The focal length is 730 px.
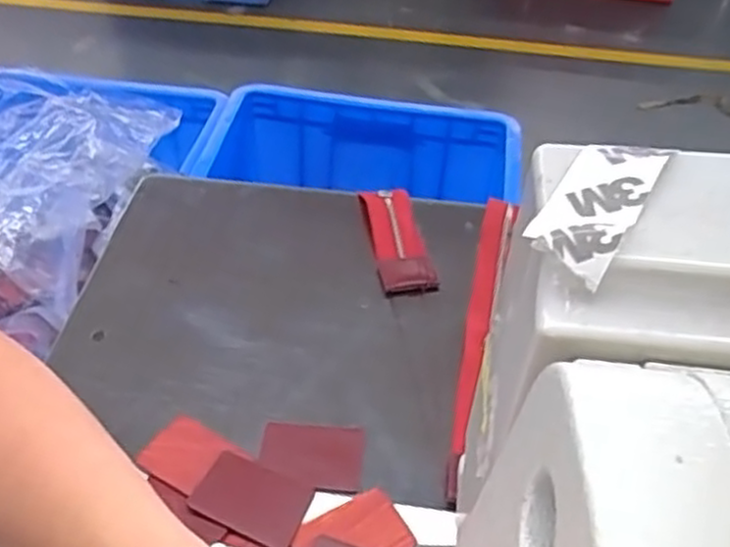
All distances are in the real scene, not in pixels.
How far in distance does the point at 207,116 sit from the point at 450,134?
31.4 cm

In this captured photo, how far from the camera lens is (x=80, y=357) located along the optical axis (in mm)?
413

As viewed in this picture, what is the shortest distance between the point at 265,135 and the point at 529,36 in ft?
5.955

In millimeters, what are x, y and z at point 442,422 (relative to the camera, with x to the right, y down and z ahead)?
(41, 79, 394)

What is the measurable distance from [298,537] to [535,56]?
2303 mm

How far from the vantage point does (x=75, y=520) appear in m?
0.283

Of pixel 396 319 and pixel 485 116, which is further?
pixel 485 116

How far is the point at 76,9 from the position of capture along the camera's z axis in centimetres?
233.6

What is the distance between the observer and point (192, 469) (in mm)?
362

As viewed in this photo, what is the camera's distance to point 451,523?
0.350 meters

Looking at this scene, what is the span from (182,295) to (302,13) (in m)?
2.241

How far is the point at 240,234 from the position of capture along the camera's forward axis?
1.602 ft

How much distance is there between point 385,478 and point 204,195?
248 millimetres

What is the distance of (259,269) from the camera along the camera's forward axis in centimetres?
46.7

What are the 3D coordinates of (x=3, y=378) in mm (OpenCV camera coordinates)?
(-161, 47, 326)

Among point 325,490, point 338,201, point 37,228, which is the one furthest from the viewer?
point 37,228

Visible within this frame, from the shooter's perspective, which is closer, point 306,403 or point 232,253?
point 306,403

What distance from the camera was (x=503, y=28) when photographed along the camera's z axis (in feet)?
8.268

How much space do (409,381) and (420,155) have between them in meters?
0.596

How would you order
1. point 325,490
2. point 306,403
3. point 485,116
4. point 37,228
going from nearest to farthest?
point 325,490 → point 306,403 → point 37,228 → point 485,116

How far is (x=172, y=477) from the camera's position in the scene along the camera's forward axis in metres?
0.358

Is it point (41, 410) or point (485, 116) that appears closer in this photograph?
point (41, 410)

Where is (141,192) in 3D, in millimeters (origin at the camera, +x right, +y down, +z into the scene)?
(-156, -57, 509)
